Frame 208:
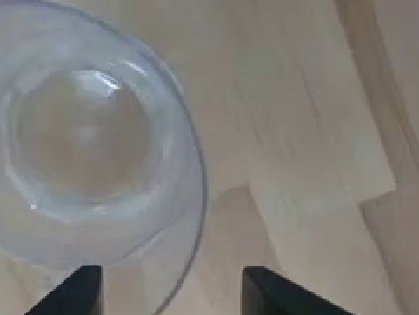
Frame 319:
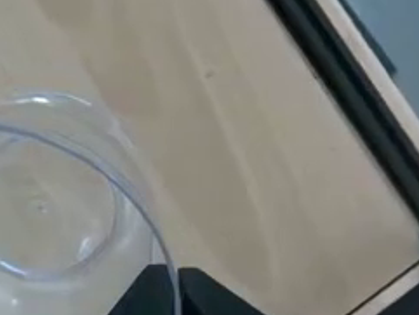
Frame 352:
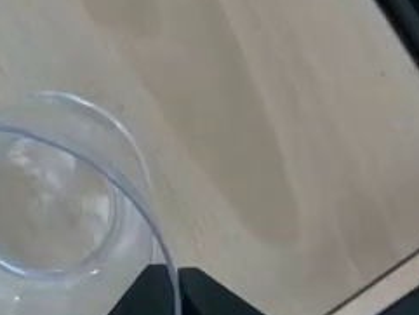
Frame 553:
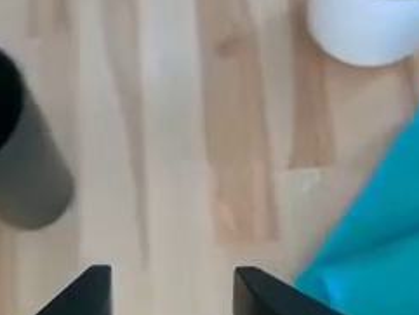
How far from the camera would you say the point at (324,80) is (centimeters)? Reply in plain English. It's roughly 42.0 cm from the lens.
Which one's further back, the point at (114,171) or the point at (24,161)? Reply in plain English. The point at (114,171) is deeper.
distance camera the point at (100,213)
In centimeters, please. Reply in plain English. Estimated at 38.6 cm.
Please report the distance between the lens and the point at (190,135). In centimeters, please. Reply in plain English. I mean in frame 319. 24.6 cm from the camera.
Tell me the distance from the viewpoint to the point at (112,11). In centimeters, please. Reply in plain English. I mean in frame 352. Depth: 19.3 cm.
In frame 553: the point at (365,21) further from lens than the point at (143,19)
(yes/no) No
